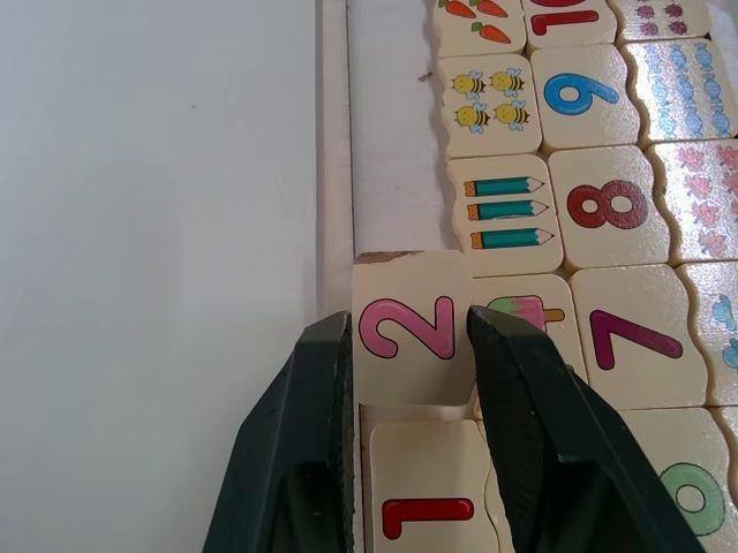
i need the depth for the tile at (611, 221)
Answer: 12.2 centimetres, roughly.
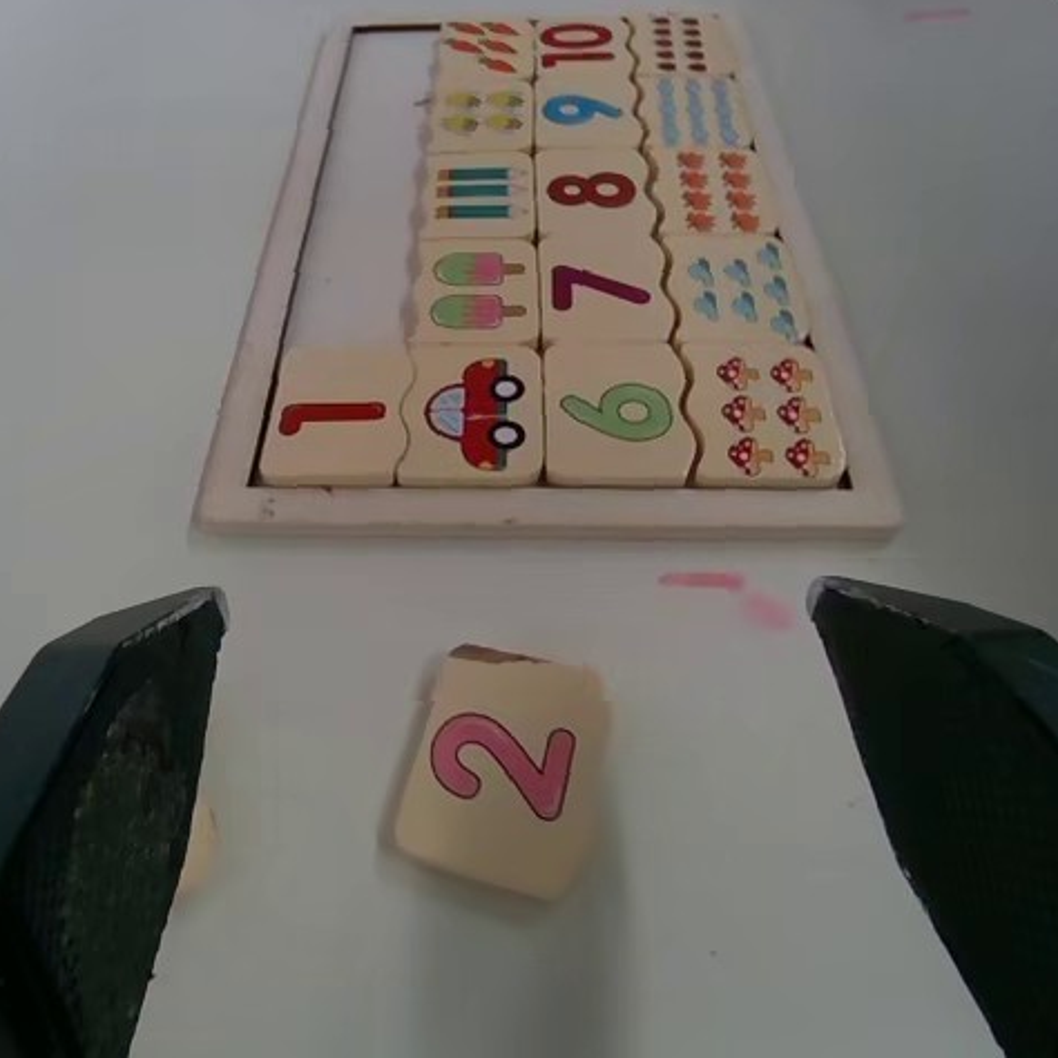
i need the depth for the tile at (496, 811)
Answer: 13.0 centimetres, roughly.
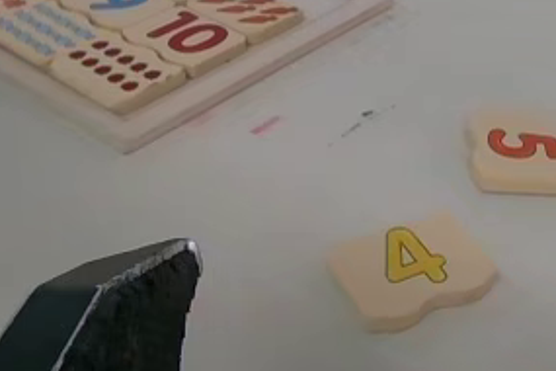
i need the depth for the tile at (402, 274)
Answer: 18.3 centimetres, roughly.
